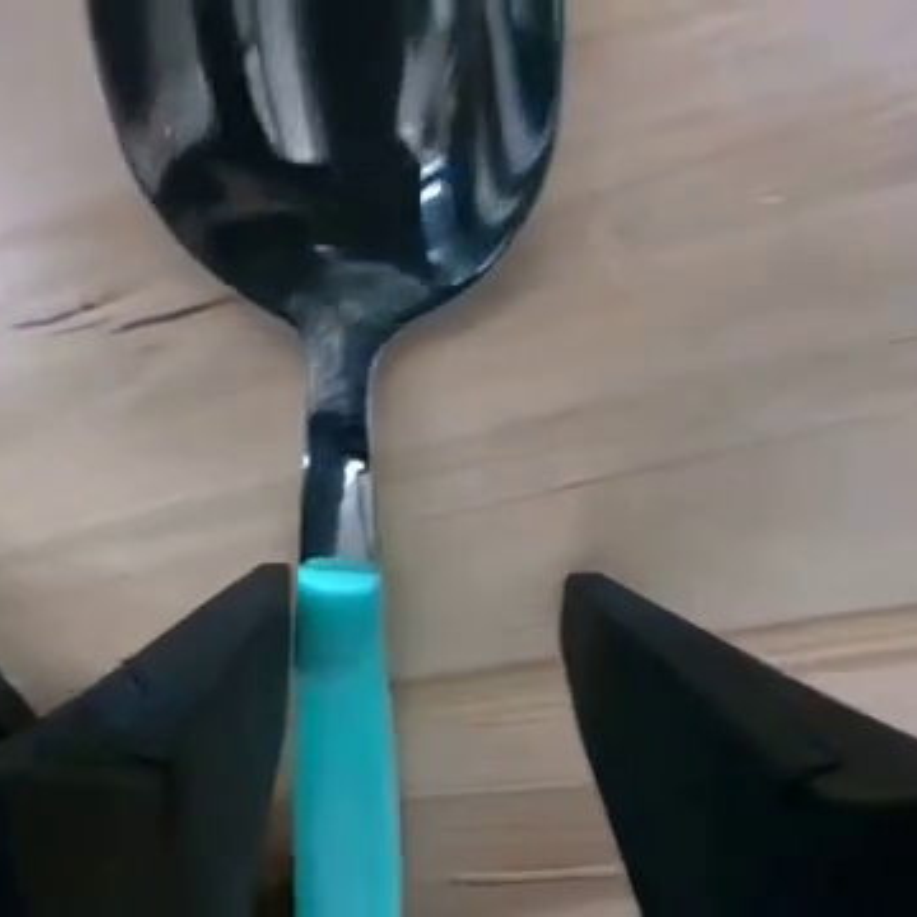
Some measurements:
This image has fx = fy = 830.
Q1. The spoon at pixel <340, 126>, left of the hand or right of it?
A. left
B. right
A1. A. left

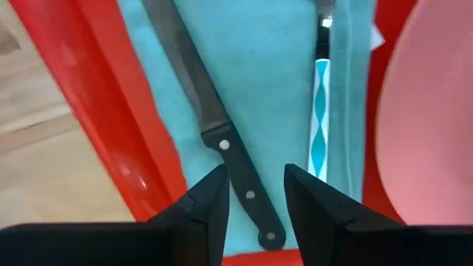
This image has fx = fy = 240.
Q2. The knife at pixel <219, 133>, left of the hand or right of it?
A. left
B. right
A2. A. left

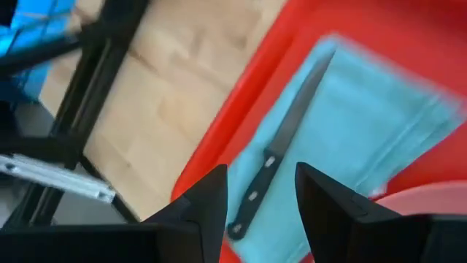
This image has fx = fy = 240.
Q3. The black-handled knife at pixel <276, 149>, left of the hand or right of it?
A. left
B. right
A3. B. right

